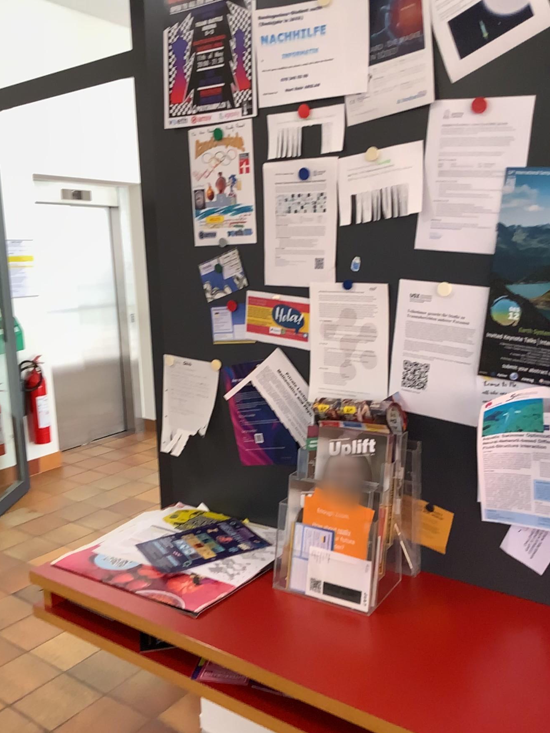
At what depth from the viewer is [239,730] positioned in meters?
2.12

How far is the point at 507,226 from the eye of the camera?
4.31ft

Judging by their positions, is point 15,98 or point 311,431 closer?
point 311,431

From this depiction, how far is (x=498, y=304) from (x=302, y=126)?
0.62 m

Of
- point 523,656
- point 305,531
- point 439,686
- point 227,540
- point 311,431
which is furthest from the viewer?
point 227,540

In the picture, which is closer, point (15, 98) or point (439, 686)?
point (439, 686)

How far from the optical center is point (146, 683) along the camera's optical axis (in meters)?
2.54

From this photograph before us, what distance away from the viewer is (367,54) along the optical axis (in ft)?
4.69

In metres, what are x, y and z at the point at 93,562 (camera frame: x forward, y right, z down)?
(1.60, -0.44, 0.47)

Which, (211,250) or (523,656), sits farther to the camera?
(211,250)

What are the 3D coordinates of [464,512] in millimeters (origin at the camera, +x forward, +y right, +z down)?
(1464, 418, 323)

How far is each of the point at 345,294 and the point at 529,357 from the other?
445 millimetres

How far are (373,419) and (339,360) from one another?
19 centimetres

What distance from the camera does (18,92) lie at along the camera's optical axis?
282cm

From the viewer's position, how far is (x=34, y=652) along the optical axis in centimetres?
277

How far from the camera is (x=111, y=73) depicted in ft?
8.17

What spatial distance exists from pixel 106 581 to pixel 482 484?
87 centimetres

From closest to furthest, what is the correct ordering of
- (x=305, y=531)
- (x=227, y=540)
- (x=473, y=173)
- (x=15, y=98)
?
(x=473, y=173) → (x=305, y=531) → (x=227, y=540) → (x=15, y=98)

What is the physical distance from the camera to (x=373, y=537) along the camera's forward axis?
1.41m

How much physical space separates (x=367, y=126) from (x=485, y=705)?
115 cm

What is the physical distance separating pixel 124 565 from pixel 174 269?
80 cm

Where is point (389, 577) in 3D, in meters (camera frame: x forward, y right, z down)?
(1.49, 0.26, 0.48)

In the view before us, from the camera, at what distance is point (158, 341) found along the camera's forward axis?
1.92 metres
